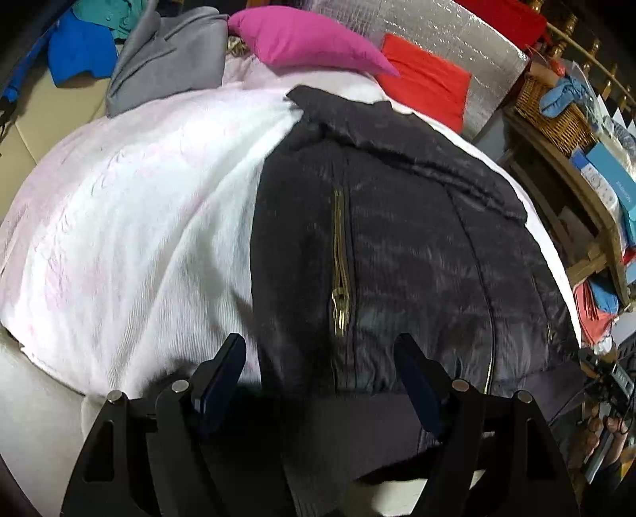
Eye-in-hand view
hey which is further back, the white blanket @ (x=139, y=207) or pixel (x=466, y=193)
Pixel (x=466, y=193) lies farther out.

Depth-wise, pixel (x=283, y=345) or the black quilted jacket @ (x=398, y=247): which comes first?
Pixel (x=283, y=345) is closer.

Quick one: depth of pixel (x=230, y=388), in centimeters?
8.5 centimeters or so.

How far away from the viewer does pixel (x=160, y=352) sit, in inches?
4.9 inches.

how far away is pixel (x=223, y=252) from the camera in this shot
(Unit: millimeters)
177 millimeters.

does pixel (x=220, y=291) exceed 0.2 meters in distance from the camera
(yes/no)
No

